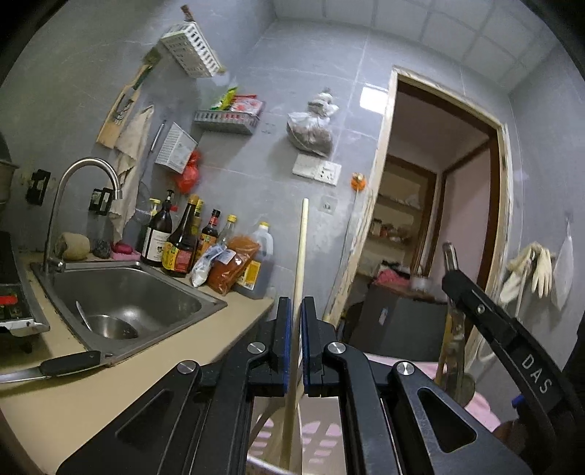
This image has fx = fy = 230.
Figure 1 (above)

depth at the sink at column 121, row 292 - 19.9 inches
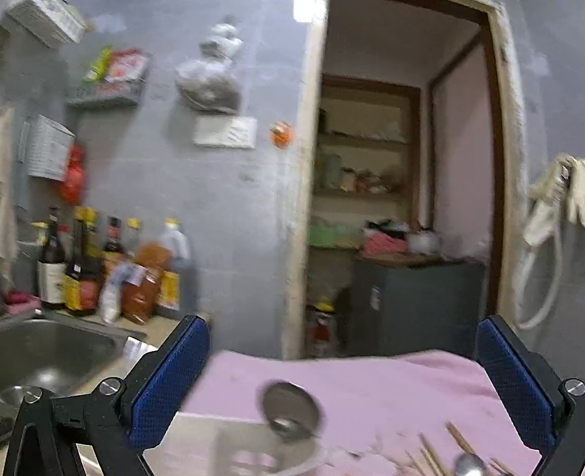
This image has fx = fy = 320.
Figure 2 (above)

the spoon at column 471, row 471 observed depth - 8.8 inches
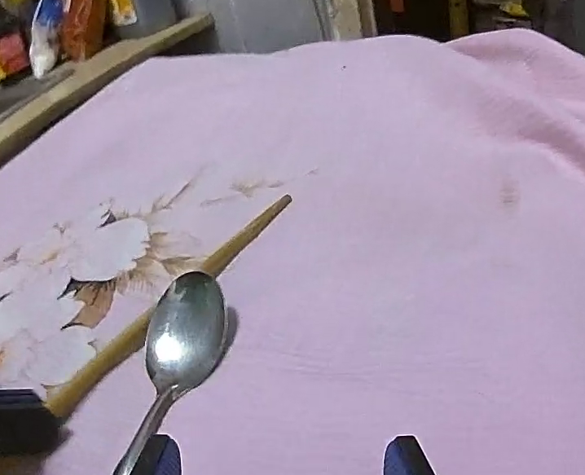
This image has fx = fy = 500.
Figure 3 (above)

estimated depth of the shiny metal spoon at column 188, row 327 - 6.7 inches
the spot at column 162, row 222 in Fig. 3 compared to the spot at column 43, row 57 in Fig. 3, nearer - The spot at column 162, row 222 in Fig. 3
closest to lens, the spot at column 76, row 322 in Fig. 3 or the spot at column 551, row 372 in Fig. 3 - The spot at column 551, row 372 in Fig. 3
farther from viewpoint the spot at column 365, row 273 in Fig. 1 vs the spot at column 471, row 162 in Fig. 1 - The spot at column 365, row 273 in Fig. 1
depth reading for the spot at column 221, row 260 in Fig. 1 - 26.9 inches
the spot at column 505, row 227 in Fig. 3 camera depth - 7.6 inches
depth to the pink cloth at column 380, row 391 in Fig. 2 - 17.3 inches
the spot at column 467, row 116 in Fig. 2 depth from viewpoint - 56.8 inches
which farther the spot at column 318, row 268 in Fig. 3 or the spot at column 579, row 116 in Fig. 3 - The spot at column 579, row 116 in Fig. 3
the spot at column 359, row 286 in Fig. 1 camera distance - 79.6 inches
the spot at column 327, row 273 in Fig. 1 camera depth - 31.1 inches
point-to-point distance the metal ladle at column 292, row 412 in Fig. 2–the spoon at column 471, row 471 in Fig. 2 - 9.0 inches
